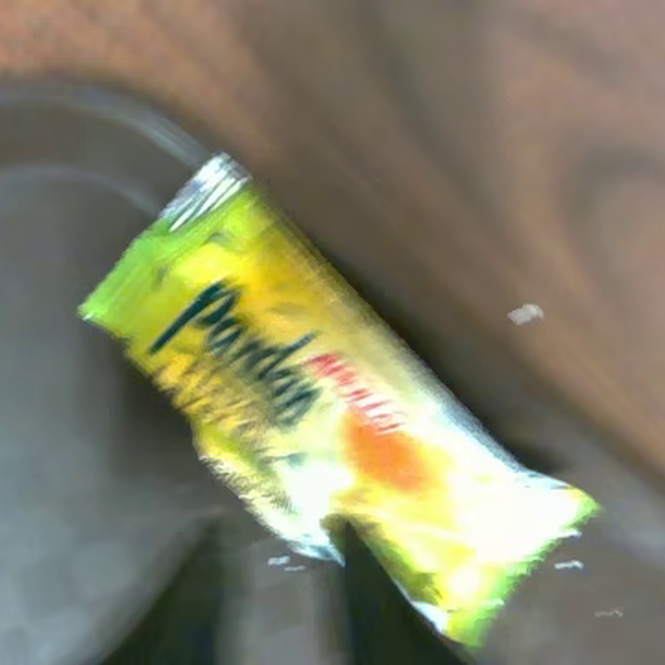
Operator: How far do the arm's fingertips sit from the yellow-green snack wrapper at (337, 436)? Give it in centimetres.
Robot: The gap is 5.7 cm.
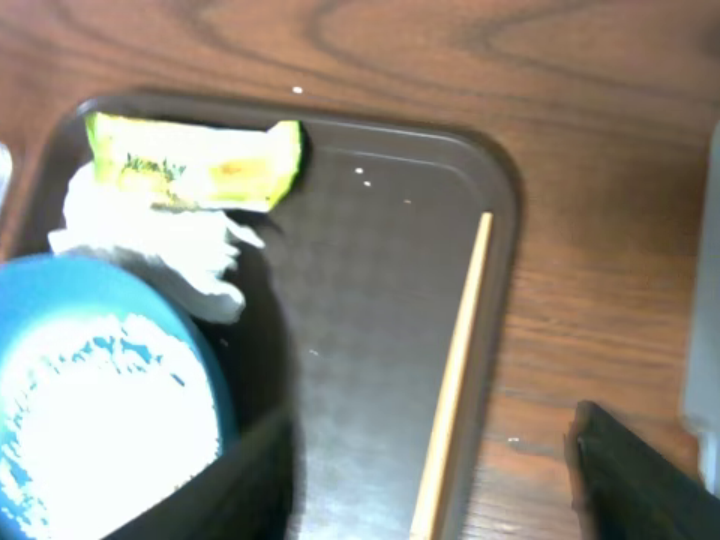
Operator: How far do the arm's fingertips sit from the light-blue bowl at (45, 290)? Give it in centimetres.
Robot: The gap is 27.8 cm.
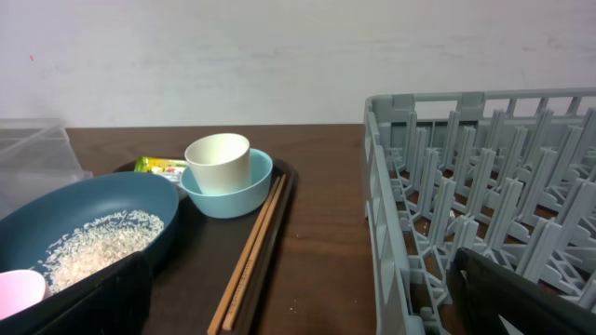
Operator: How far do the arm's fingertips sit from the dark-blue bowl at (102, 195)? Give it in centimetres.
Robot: The gap is 39.7 cm.
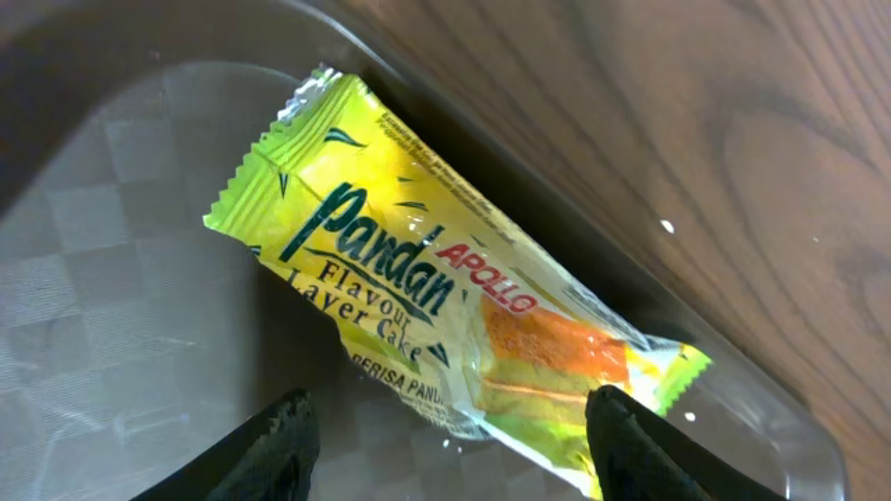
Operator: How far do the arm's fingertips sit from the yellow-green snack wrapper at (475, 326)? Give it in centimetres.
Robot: The gap is 3.0 cm.
